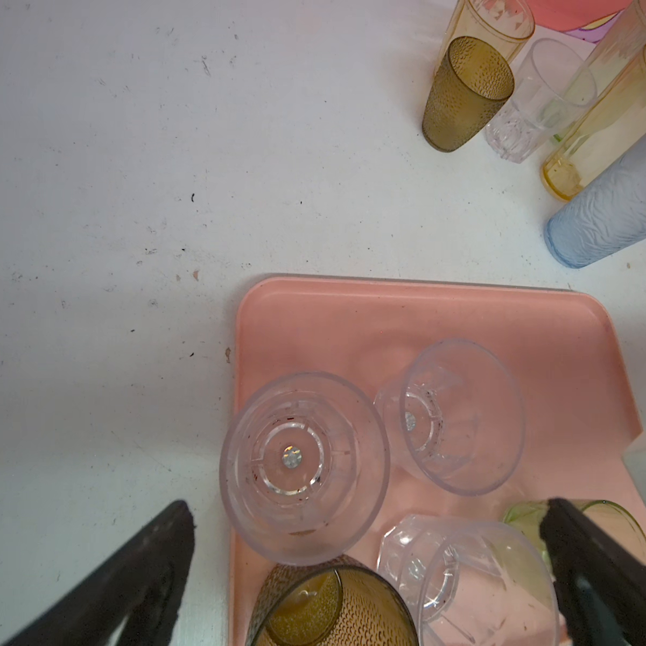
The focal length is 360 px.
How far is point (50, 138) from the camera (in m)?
0.276
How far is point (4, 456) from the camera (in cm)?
21.3
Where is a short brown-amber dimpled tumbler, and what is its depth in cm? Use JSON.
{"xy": [460, 109], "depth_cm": 34.4}
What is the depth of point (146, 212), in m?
0.281
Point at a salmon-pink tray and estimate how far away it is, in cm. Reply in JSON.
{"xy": [349, 328], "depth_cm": 30.2}
